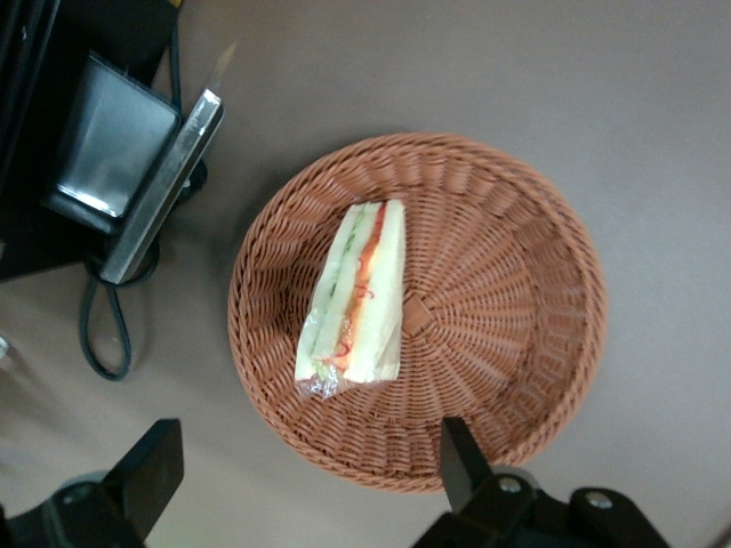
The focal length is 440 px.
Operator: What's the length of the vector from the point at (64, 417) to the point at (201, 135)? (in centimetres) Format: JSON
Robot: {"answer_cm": 33.9}
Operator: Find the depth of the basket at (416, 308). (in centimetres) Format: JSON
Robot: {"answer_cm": 37.9}
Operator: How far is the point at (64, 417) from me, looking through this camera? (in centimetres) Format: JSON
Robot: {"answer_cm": 44.4}
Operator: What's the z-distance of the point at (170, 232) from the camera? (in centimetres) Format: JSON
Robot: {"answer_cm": 39.6}
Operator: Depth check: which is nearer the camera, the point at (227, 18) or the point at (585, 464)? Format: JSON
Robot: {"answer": "point at (227, 18)"}
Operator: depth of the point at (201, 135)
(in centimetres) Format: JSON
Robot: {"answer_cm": 30.0}
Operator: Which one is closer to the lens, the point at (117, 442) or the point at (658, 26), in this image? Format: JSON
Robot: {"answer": "point at (658, 26)"}
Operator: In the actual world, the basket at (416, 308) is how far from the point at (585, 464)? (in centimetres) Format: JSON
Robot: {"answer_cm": 22.9}
